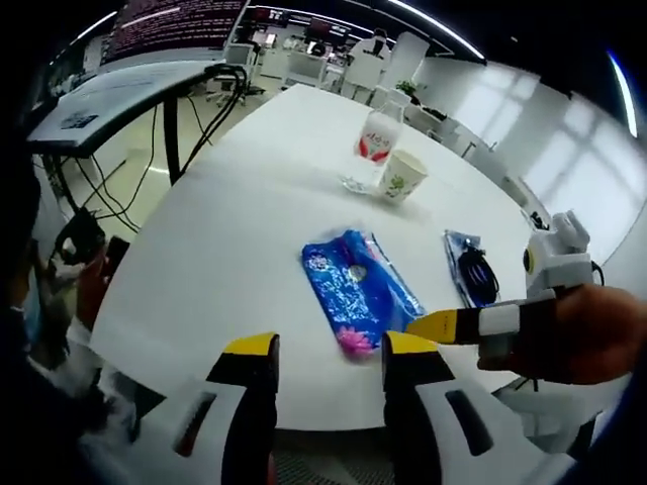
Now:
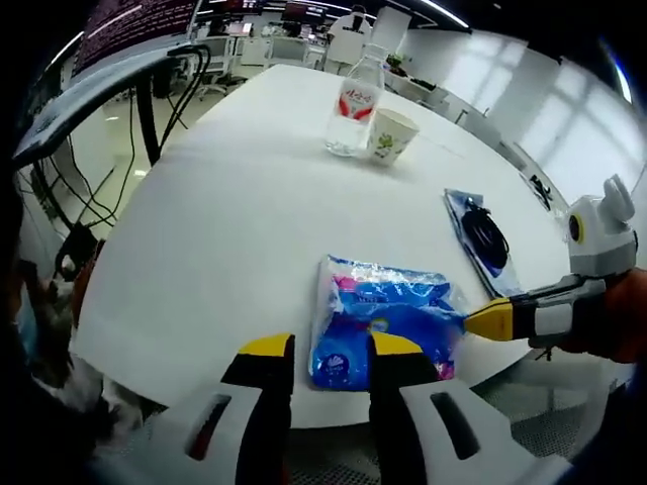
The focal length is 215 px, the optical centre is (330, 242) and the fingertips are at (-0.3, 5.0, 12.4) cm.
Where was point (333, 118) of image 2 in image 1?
[351, 157]
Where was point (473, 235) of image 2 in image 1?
[467, 275]
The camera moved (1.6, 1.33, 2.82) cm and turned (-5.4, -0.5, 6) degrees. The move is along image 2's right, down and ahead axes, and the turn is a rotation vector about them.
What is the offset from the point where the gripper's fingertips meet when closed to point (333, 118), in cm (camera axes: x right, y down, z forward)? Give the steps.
Match in image 1: (351, 157)
Lens distortion: too large to triangulate
Estimated depth ≈ 26.7 cm
Right of the camera ≈ 0.3 cm
Down from the camera ≈ -17.4 cm
Offset = (right, down, depth) − fingertips = (0.3, -17.4, 26.7) − (-0.3, 5.0, 12.4) = (0.6, -22.4, 14.3) cm
Would closing now pinch that exact spot? no
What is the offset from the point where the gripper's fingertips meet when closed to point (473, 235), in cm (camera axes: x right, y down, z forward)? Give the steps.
Match in image 1: (467, 275)
Lens distortion: too large to triangulate
Estimated depth ≈ 26.6 cm
Right of the camera ≈ 21.0 cm
Down from the camera ≈ -0.9 cm
Offset = (right, down, depth) − fingertips = (21.0, -0.9, 26.6) − (-0.3, 5.0, 12.4) = (21.3, -5.9, 14.2) cm
Would closing now pinch that exact spot? no
